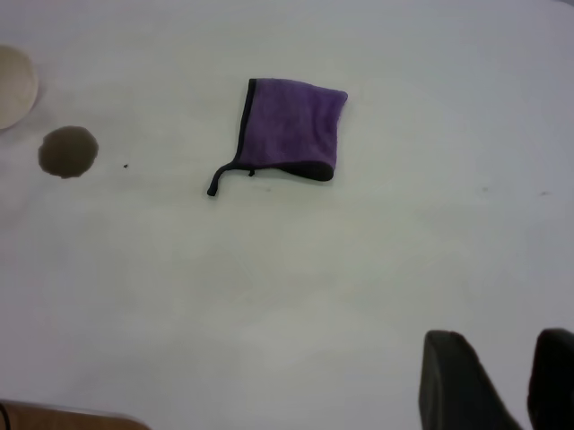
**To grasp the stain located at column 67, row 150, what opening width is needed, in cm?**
5.9cm.

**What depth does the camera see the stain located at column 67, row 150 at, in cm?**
57.3cm.

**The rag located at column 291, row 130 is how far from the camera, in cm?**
57.8cm.

